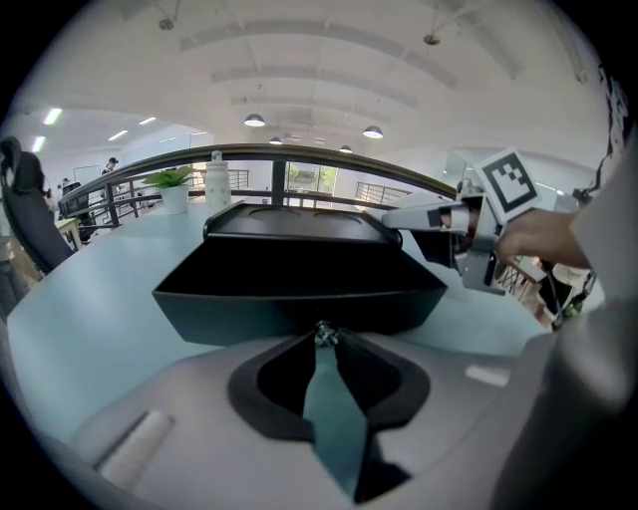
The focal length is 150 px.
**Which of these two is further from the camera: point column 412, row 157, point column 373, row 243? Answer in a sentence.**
Ranking point column 412, row 157 and point column 373, row 243 by depth, the farther comes out as point column 412, row 157.

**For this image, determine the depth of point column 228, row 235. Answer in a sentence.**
Seen from the camera, point column 228, row 235 lies at a depth of 14.9 cm.

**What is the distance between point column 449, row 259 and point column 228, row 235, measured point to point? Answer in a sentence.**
The actual distance between point column 449, row 259 and point column 228, row 235 is close to 28.5 cm.

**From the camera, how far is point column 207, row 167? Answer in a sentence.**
Point column 207, row 167 appears at a camera distance of 33.4 cm.

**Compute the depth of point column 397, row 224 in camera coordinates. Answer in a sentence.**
Seen from the camera, point column 397, row 224 lies at a depth of 18.1 cm.

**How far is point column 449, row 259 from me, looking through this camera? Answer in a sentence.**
From where the picture was taken, point column 449, row 259 is about 17.7 cm away.

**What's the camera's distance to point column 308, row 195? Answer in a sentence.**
The depth of point column 308, row 195 is 75.7 cm.

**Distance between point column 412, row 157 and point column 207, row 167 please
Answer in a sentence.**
Point column 412, row 157 and point column 207, row 167 are 534.4 cm apart.

